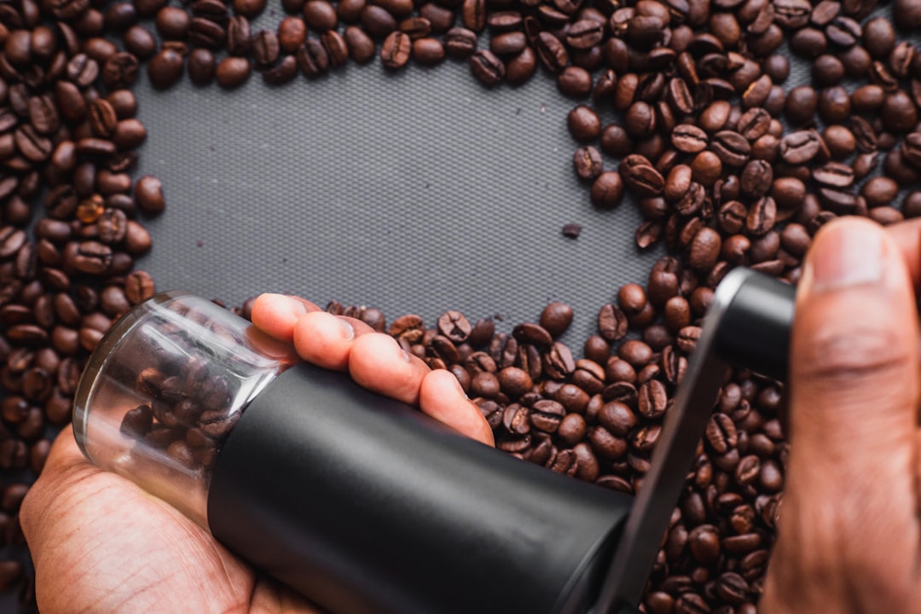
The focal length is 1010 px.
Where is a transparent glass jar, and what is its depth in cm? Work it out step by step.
Position in the image: (171, 393)
Endpoints: (118, 472), (228, 312)
Apparent size = √((228 - 118)² + (472 - 312)²) = 194 px
Actual size ≈ 4.8 cm
Depth = focal length × actual size / apparent size = 1010 × 4.8 / 194 = 25.0 cm
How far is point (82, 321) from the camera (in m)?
0.358
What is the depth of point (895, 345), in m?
0.174
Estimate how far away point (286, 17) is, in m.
0.356
